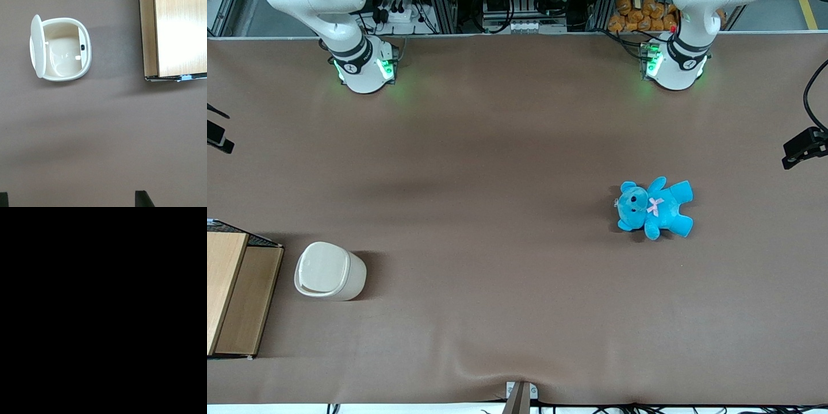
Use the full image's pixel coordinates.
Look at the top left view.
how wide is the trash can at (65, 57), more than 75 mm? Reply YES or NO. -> YES
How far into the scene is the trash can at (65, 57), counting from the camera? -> 590 mm, roughly.
